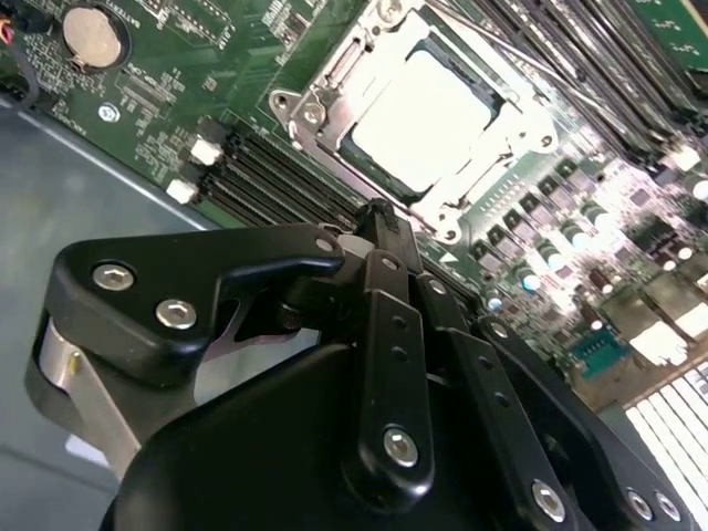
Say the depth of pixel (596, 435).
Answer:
9.3 centimeters
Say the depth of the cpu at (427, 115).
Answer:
16.9 centimeters
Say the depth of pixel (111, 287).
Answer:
7.3 centimeters
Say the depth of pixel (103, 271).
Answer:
7.5 centimeters
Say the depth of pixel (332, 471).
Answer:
6.5 centimeters
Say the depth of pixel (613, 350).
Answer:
22.9 centimeters
